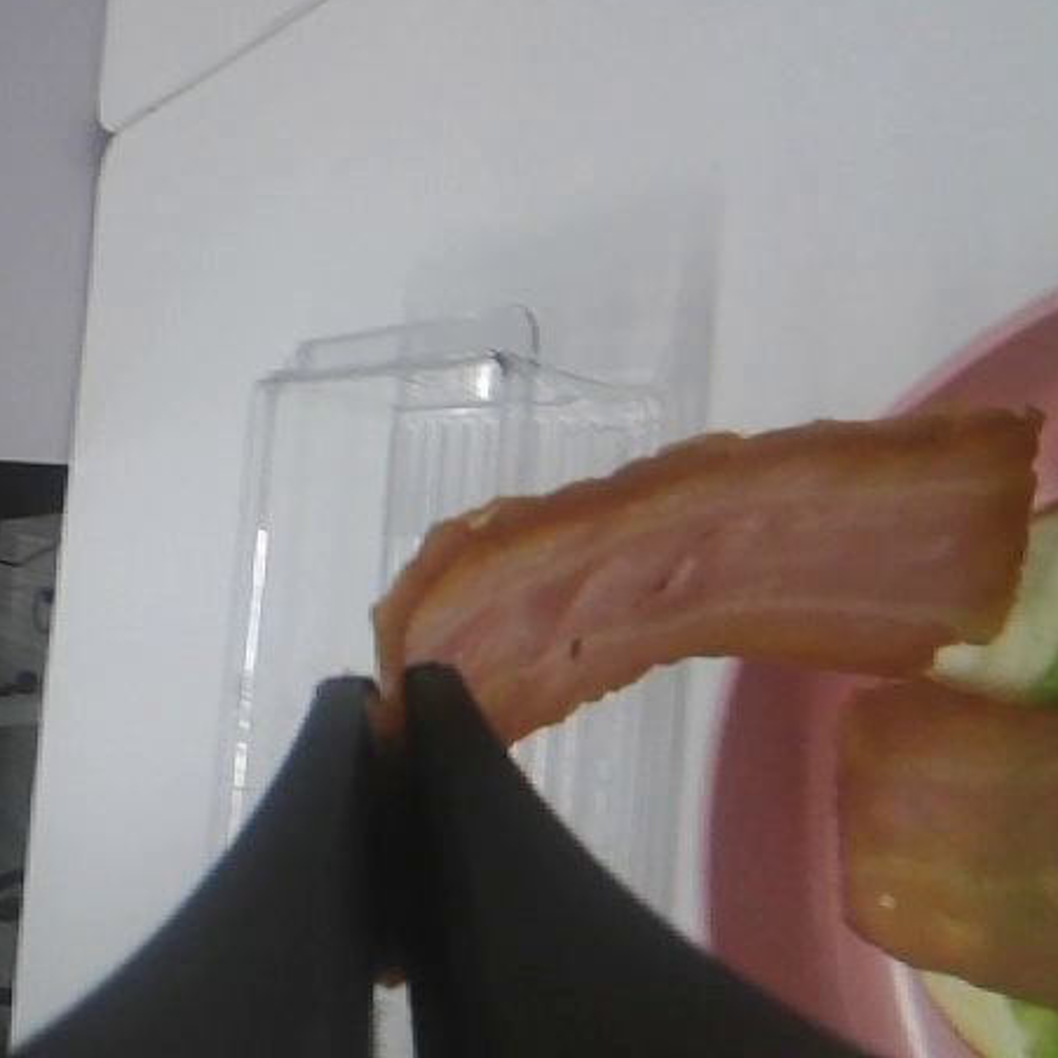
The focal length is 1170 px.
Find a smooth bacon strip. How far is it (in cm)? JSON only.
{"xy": [974, 801], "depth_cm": 18.2}
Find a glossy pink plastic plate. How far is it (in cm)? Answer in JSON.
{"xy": [1054, 360], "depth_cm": 18.6}
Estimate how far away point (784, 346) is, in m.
0.256
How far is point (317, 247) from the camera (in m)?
0.442
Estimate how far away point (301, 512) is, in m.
0.423
